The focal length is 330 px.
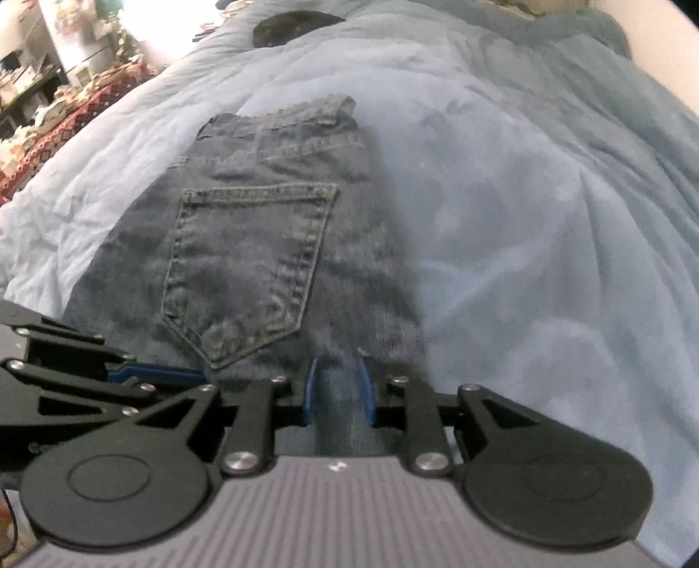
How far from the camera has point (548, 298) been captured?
0.18m

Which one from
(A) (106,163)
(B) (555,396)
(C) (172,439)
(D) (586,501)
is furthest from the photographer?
(A) (106,163)

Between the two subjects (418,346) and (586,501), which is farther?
(418,346)

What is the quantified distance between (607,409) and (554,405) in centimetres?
4.1

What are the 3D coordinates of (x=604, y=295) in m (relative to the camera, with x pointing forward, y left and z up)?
(0.173, -0.179, -0.001)

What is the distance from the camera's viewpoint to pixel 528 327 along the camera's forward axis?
170mm

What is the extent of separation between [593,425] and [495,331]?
0.278 feet

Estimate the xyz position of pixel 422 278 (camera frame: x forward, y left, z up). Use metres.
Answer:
(0.202, -0.048, 0.010)

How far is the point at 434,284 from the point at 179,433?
169mm

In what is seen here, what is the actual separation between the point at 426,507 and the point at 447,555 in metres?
0.01

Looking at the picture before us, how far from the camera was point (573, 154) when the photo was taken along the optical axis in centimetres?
29.8

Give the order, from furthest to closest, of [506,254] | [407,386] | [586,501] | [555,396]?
[506,254]
[555,396]
[407,386]
[586,501]

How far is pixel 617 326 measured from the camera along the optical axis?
6.29 inches

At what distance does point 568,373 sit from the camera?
15.0cm

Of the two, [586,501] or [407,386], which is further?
[407,386]

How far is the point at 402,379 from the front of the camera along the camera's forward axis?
0.10 m

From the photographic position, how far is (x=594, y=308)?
16.9 cm

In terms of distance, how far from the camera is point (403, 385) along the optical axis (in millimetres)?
96

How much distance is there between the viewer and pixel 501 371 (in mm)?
161

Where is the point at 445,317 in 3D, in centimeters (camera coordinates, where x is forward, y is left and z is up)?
(18.5, -5.9, -1.4)

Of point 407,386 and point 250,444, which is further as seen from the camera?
point 407,386

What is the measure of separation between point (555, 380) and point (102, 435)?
0.20 meters
